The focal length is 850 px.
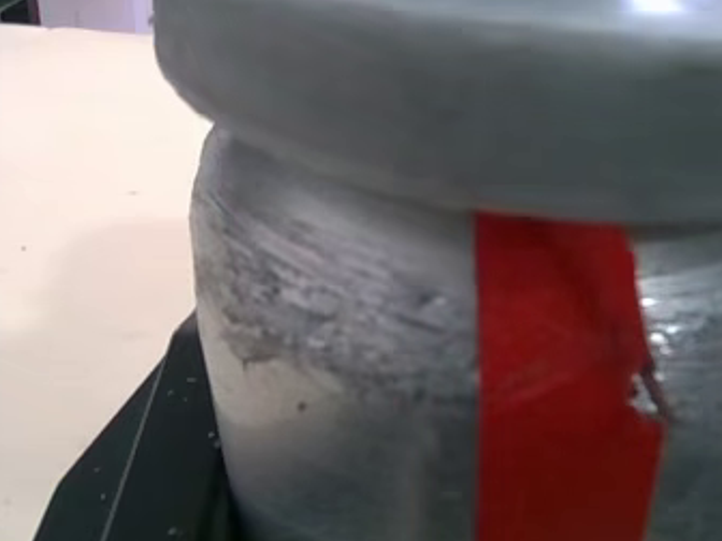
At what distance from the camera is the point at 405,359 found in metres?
0.054

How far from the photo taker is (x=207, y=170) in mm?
61

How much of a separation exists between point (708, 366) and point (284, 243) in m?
0.029

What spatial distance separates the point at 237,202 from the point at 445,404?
19mm

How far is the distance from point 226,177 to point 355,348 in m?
0.015

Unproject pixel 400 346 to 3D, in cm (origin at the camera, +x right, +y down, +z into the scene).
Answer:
(0.3, 0.5, 5.4)

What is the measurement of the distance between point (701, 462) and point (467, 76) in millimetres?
29

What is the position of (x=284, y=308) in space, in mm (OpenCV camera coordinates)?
(-5, 2, 56)

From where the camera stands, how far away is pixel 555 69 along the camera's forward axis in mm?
50

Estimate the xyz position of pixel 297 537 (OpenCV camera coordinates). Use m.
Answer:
(-0.004, 0.019, 0.060)

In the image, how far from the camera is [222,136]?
6.0 centimetres

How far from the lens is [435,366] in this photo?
0.176 feet

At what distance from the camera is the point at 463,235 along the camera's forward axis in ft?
0.178

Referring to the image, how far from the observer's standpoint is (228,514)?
0.063m

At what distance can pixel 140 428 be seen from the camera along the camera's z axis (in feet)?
0.215

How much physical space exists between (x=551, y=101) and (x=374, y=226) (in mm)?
13

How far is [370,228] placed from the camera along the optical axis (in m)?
0.055
